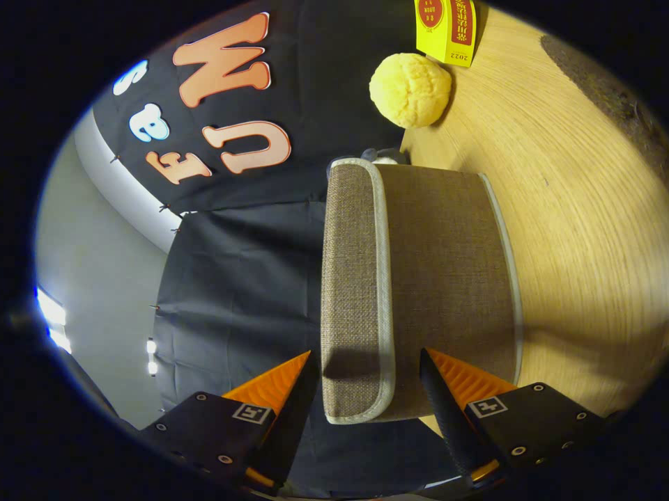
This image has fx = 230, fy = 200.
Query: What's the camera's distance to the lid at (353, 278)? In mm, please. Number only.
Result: 148
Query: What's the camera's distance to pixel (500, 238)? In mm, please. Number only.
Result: 170
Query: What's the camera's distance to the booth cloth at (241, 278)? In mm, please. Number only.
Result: 1058
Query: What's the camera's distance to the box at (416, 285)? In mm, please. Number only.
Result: 159
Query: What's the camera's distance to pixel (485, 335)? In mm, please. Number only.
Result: 141
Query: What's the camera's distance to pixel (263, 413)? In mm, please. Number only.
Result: 65
